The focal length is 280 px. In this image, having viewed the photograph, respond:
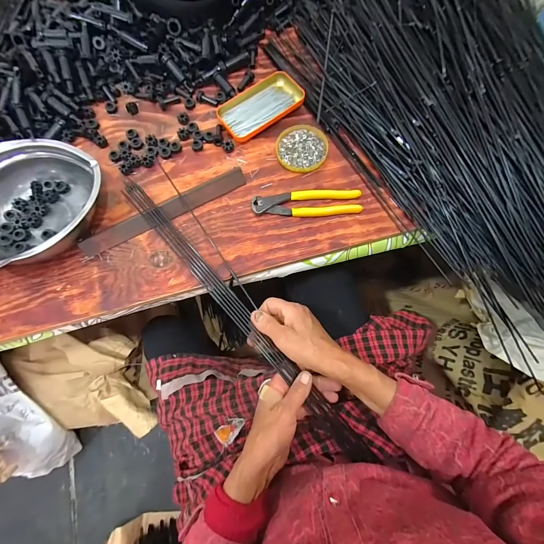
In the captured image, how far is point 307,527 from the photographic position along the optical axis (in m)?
0.274

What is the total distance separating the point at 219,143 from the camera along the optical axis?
47.3 centimetres

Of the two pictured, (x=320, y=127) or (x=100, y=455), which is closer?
(x=320, y=127)

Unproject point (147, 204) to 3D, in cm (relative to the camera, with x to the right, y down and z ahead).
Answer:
(-18.9, -10.3, 43.2)

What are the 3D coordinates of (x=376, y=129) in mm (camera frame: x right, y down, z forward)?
(166, -226, 451)

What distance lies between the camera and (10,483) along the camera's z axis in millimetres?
1084

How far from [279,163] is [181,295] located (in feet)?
0.871

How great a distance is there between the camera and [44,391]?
0.792 m

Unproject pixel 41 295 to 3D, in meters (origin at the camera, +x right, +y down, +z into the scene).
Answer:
(-0.340, 0.035, 0.418)

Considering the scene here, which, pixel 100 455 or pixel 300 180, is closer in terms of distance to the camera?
pixel 300 180

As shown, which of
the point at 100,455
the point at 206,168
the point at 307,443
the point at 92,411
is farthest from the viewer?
the point at 100,455

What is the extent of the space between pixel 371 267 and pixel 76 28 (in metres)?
1.187

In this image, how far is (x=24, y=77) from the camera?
1.642ft

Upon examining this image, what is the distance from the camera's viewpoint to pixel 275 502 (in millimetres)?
359

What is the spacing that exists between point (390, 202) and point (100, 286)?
458 mm

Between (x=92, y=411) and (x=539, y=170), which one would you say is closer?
(x=539, y=170)

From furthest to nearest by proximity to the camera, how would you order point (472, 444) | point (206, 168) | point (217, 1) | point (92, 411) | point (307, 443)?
1. point (92, 411)
2. point (217, 1)
3. point (206, 168)
4. point (307, 443)
5. point (472, 444)

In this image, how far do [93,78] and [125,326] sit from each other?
580 millimetres

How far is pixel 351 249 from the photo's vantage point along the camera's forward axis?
0.439 m

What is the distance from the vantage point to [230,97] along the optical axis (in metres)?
0.503

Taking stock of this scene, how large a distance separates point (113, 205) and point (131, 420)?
55.5 centimetres

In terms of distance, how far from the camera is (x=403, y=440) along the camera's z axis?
0.340m

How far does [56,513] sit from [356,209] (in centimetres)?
146.6
